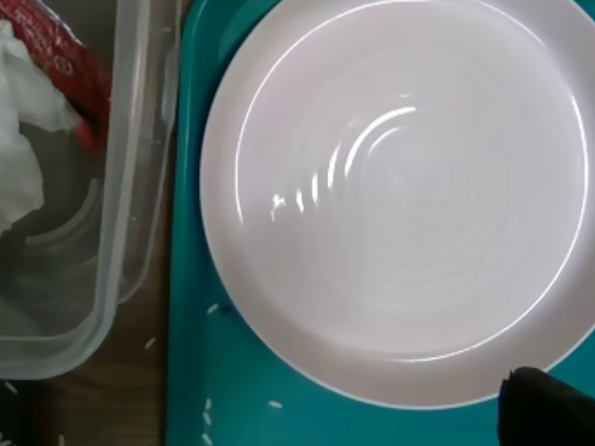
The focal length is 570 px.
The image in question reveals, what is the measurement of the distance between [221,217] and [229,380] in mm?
74

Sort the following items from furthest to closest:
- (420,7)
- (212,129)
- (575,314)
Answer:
(575,314) → (420,7) → (212,129)

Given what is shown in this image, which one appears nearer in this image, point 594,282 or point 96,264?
point 96,264

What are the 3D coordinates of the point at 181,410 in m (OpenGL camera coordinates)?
(-0.050, -0.080, -0.242)

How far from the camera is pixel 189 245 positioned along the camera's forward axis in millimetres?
233

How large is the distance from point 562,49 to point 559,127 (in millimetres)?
34

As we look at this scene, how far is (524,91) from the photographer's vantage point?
25.4 cm

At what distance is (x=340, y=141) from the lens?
244mm

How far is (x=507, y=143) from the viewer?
0.256 meters

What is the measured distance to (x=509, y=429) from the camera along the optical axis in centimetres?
10.0

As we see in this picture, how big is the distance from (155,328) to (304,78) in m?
0.125

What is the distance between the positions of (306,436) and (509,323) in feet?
0.339

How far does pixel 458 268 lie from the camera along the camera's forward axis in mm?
259

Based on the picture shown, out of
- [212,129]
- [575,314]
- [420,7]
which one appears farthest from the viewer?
[575,314]

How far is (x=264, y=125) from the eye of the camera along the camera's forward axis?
0.234 metres

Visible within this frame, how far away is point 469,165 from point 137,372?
0.170m

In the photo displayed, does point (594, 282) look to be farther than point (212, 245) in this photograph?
Yes

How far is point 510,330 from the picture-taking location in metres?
0.265

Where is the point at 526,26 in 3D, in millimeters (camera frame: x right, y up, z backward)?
(96, 83, -244)

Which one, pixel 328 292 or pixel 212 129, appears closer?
pixel 212 129

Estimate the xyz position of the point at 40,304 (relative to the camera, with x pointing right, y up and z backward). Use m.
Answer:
(-0.107, -0.034, -0.226)

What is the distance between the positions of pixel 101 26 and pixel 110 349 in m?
0.136

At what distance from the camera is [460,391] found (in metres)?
0.251
